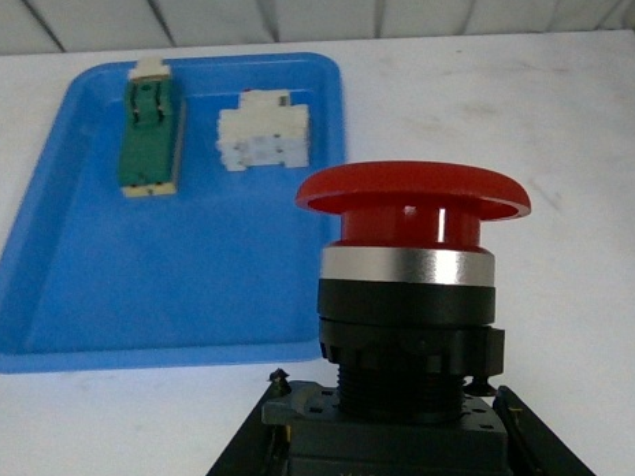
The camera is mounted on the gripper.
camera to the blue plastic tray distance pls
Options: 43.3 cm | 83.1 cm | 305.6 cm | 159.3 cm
43.3 cm

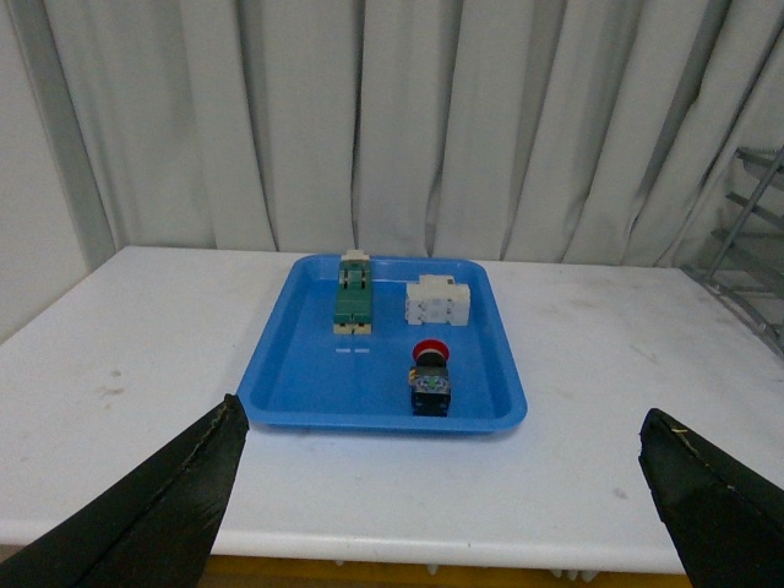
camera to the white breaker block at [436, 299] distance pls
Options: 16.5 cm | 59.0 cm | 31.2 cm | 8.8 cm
59.0 cm

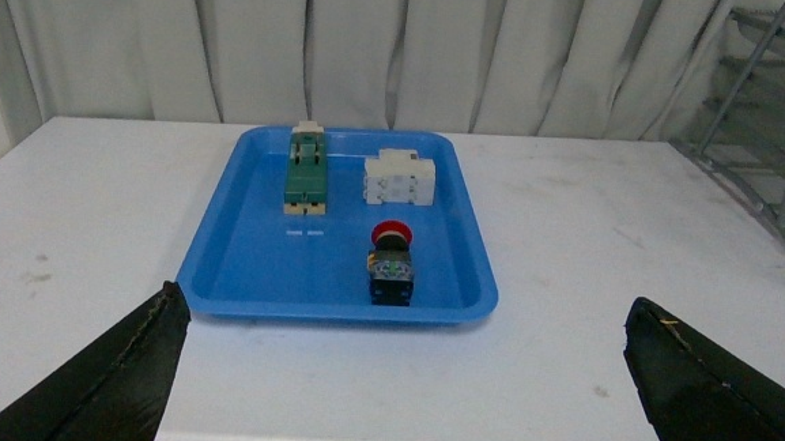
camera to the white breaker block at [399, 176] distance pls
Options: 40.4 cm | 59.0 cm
59.0 cm

